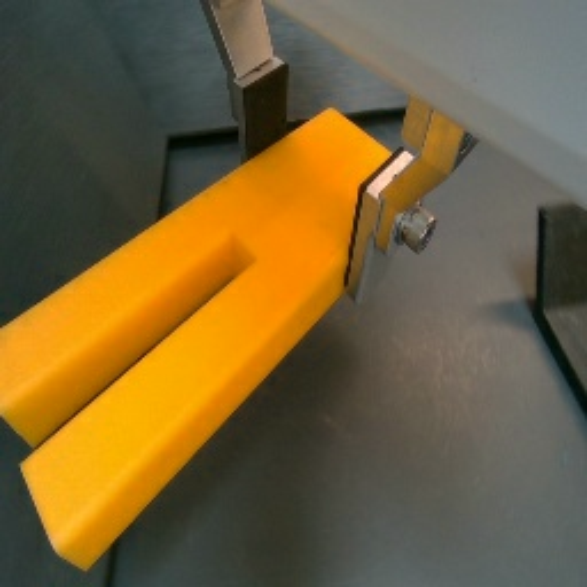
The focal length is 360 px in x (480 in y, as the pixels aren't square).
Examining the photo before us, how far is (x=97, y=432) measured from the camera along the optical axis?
3.42 inches

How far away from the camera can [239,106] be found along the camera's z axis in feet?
0.433

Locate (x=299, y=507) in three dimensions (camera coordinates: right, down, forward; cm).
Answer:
(0.5, 6.5, 14.7)

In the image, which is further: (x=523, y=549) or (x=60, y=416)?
(x=523, y=549)

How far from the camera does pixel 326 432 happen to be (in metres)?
0.162

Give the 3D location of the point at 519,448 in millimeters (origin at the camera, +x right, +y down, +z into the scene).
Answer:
(102, 50, 156)

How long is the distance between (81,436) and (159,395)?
0.019 meters

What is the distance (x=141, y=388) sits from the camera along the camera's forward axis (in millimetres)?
92

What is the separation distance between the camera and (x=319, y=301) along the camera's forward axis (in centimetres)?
11.8

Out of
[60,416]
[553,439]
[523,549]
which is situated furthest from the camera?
[553,439]

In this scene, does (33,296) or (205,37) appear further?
(205,37)

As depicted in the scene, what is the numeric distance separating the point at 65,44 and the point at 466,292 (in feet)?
0.845

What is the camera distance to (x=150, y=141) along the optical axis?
0.799 feet

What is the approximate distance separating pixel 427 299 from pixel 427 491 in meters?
0.079

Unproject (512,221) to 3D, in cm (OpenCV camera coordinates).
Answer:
(14.3, -3.5, 22.5)

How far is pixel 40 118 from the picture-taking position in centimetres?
17.9

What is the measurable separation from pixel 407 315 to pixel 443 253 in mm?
45

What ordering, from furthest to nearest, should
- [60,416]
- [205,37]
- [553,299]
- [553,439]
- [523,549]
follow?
1. [205,37]
2. [553,299]
3. [553,439]
4. [523,549]
5. [60,416]

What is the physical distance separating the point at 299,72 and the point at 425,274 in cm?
14.6

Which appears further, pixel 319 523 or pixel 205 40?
pixel 205 40

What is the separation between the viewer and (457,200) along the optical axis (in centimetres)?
23.5

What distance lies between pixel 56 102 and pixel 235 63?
4.97 inches

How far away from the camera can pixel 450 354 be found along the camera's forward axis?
0.590 feet
